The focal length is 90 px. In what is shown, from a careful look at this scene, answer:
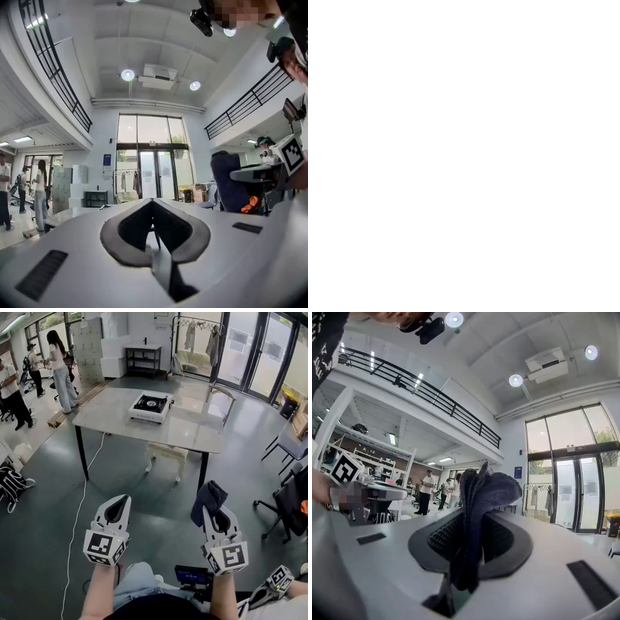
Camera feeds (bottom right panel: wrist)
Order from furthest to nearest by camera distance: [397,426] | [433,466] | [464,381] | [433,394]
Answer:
1. [433,466]
2. [464,381]
3. [397,426]
4. [433,394]

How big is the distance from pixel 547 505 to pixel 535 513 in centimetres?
60.6

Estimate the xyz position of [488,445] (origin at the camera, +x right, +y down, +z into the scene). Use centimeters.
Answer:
(77.2, -73.3, 319.6)

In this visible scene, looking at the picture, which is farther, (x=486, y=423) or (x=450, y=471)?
(x=450, y=471)

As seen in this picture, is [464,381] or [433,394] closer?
[433,394]

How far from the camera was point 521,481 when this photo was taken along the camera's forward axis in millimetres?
3013

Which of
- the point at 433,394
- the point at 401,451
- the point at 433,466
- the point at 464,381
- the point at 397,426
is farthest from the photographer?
the point at 433,466

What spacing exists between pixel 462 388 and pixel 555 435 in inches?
162.08

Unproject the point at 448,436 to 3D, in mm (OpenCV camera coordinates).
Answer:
(-468, -795, 2465)

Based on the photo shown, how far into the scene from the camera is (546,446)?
2753 mm

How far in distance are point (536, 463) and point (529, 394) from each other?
10.941 ft

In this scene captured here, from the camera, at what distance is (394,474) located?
5673mm

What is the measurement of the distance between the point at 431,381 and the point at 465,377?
1541 millimetres

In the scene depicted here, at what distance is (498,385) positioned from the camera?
3.416 metres

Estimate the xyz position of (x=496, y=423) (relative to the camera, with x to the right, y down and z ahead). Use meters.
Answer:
(1.532, -2.192, 4.413)

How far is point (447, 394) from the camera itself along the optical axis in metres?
2.822

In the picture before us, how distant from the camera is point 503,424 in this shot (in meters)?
4.355

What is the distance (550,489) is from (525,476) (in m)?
0.970

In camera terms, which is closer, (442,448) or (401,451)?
(401,451)

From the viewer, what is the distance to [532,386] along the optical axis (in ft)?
9.204

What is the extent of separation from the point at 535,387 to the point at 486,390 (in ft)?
7.596

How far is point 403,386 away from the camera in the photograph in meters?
1.881

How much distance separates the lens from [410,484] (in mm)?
6181
